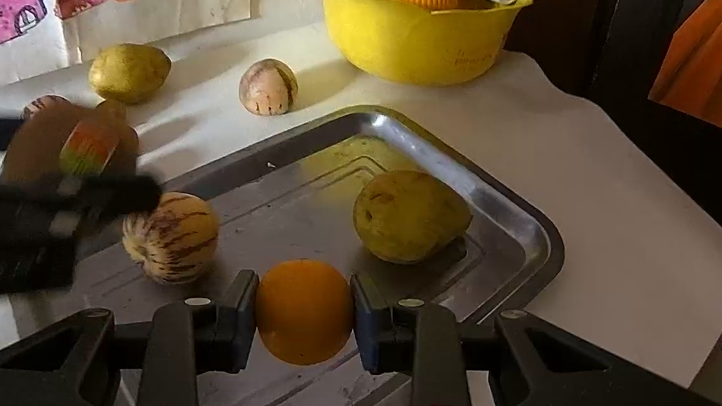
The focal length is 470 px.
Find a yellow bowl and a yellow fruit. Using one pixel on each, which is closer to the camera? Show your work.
Yellow bowl: at (399, 41), depth ≈ 35.9 cm
Yellow fruit: at (406, 215), depth ≈ 24.2 cm
Comparison: 24.2 < 35.9
Closer: yellow fruit
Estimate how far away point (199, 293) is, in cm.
26.1
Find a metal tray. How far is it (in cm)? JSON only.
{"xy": [283, 195], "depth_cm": 31.8}
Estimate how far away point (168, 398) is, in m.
0.061
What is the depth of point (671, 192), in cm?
31.3
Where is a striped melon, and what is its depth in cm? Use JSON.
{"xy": [174, 241], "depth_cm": 23.5}
